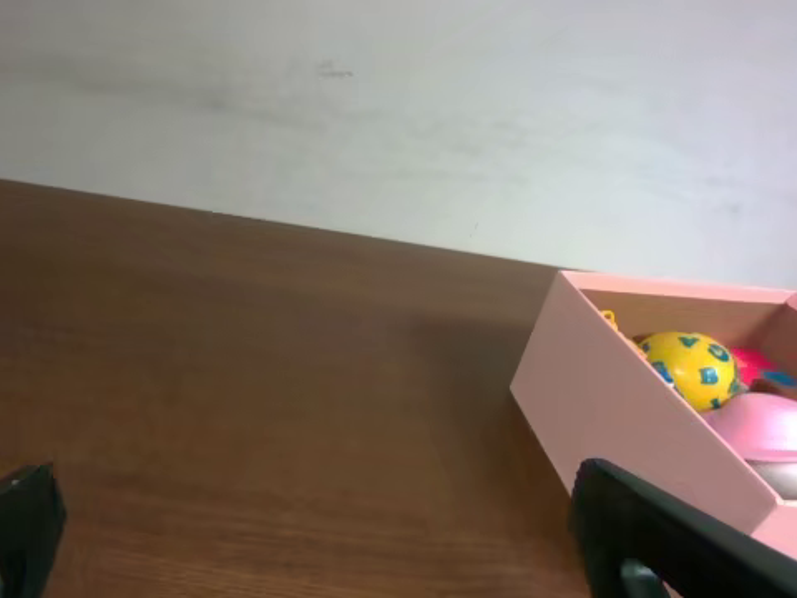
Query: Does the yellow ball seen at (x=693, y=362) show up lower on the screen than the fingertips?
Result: no
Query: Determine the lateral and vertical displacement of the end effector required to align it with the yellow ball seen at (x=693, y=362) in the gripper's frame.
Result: right: 242 millimeters and down: 117 millimeters
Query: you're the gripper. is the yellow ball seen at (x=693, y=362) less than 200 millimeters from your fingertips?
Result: no
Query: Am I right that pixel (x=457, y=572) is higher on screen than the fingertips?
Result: no
